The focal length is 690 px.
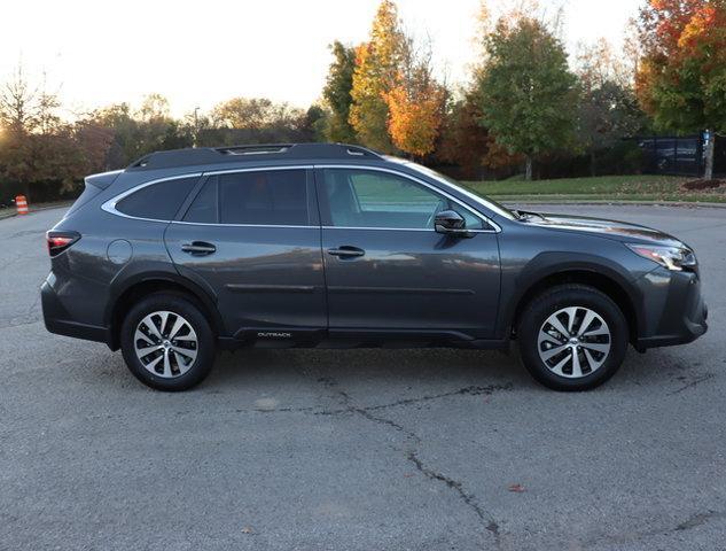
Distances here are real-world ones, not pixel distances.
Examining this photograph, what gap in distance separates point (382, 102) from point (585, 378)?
41.4 m

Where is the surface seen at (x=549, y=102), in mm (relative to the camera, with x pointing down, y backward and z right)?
(-8580, -34500, 9293)

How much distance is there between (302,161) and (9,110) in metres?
43.2

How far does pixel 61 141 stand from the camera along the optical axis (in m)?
43.4

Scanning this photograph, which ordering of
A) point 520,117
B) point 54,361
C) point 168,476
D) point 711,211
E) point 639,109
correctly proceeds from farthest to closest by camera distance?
point 639,109 → point 520,117 → point 711,211 → point 54,361 → point 168,476

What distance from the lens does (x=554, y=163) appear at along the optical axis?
4222 centimetres

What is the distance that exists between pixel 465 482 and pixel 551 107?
32.8 meters

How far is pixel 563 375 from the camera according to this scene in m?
5.08

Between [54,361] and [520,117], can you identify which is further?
[520,117]

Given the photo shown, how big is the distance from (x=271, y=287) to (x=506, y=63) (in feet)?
105

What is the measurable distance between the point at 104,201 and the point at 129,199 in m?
0.19

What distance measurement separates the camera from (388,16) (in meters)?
40.3

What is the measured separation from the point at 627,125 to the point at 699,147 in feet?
43.5

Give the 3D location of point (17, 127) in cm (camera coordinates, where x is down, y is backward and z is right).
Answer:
(-892, -4203, -2091)

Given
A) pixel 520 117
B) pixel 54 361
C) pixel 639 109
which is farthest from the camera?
pixel 639 109

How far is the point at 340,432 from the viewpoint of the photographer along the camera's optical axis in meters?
4.52

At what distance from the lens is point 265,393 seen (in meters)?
5.30

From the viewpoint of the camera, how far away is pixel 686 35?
22719 millimetres

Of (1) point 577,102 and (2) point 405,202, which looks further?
(1) point 577,102

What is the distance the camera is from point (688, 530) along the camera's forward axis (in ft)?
10.6

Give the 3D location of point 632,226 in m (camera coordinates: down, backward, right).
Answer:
(-0.40, -5.71, 2.22)

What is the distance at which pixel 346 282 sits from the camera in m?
5.11
